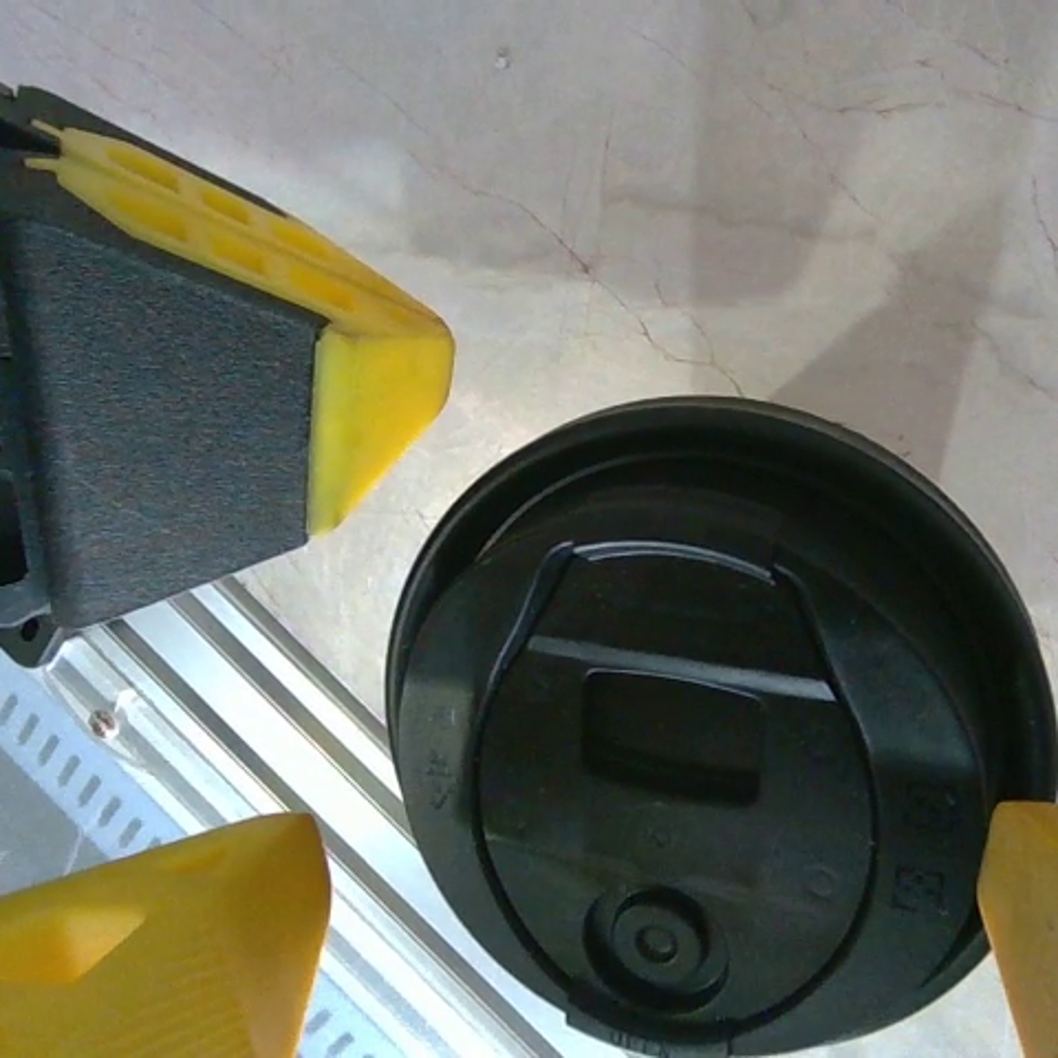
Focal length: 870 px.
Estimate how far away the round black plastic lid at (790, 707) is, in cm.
10.7
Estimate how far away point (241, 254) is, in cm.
12.5
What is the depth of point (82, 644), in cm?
30.5
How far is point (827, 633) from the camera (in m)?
0.092
